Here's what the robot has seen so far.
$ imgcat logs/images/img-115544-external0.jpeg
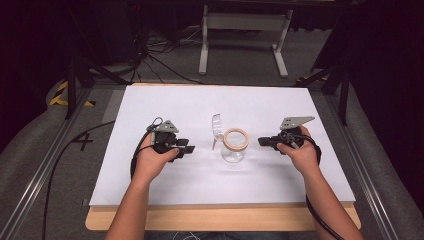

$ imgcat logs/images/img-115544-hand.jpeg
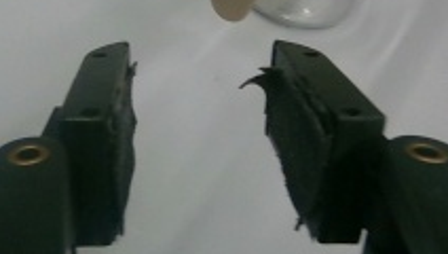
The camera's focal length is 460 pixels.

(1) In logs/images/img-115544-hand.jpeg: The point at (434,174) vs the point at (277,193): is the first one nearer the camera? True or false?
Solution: True
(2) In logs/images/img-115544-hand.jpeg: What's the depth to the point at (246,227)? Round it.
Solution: About 17 cm
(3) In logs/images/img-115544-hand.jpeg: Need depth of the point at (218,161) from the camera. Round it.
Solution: About 18 cm
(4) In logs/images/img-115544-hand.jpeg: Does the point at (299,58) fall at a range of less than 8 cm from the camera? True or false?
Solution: False
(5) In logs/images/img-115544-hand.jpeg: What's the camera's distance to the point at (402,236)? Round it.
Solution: About 7 cm
